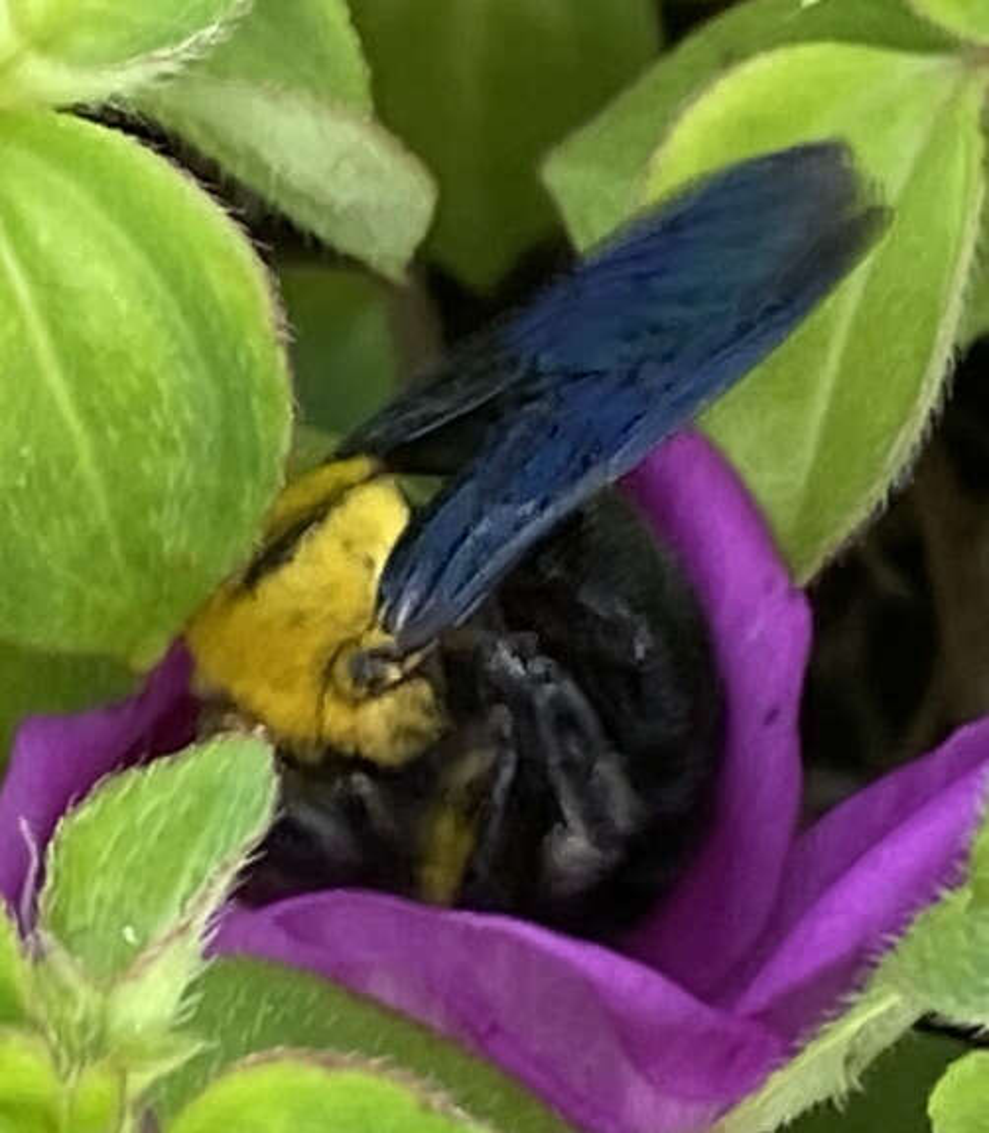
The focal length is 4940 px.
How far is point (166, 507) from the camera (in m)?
0.141
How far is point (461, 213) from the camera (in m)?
0.183
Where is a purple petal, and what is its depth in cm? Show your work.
Position in the image: (751, 714)
Endpoints: (700, 438), (720, 986)
Size in pixels = √((720 − 700)² + (986 − 438)²) = 548 px
Physical size ≈ 1.6 cm
Depth = focal length × physical size ÷ size in pixels = 4940 × 1.6 ÷ 548 = 14.4 cm
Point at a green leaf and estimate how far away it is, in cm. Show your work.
Position in the image: (877, 308)
Endpoints: (806, 576), (865, 48)
Size in pixels = √((865 − 806)² + (576 − 48)²) = 531 px
Physical size ≈ 1.6 cm
Depth = focal length × physical size ÷ size in pixels = 4940 × 1.6 ÷ 531 = 14.9 cm
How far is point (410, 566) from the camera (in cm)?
12.5
